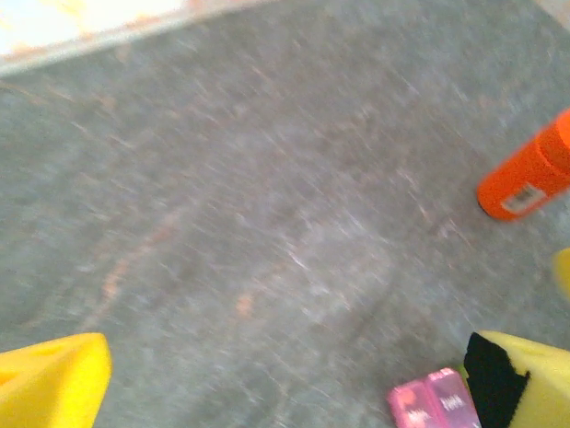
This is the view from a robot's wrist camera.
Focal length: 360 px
range to the spot at pixel (225, 338) ... 29.2 centimetres.
range to the spot at pixel (245, 343) ... 29.2 centimetres.
range to the spot at pixel (157, 264) ... 31.3 centimetres.
range to the spot at pixel (133, 307) ... 29.6 centimetres.
range to the spot at pixel (521, 228) ... 36.0 centimetres.
range to the spot at pixel (465, 292) ... 32.7 centimetres.
the spot at pixel (300, 202) depth (from camera) ... 35.2 centimetres.
distance between the spot at pixel (300, 202) and the spot at pixel (133, 307) ... 17.5 centimetres.
